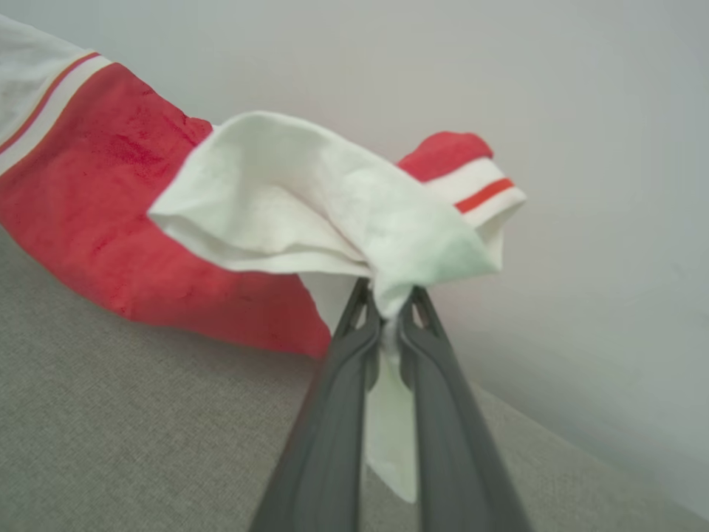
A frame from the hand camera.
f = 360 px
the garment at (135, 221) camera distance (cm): 21.1
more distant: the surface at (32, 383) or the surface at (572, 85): surface at (572, 85)
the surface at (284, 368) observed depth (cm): 25.1
